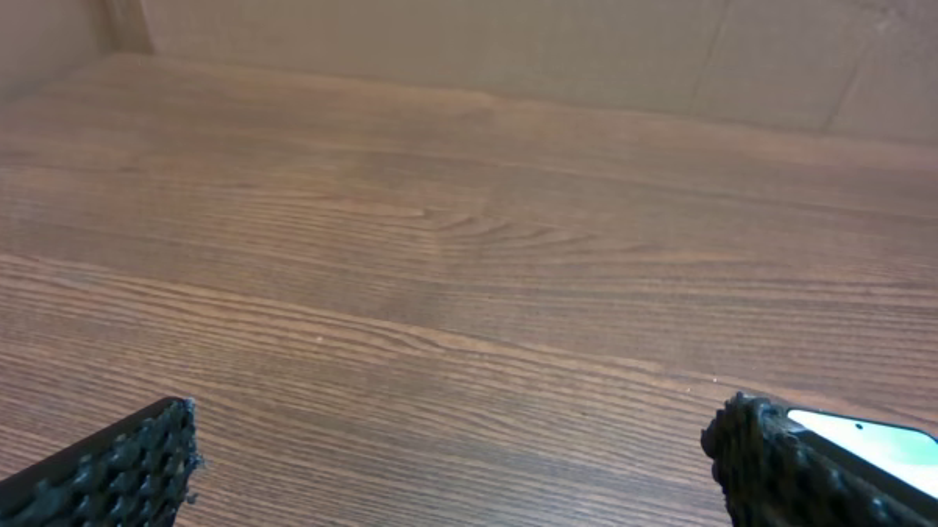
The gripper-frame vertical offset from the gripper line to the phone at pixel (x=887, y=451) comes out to 129 mm down.
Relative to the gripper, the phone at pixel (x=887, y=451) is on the right.
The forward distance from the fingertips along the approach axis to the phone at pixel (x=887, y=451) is 110 mm.
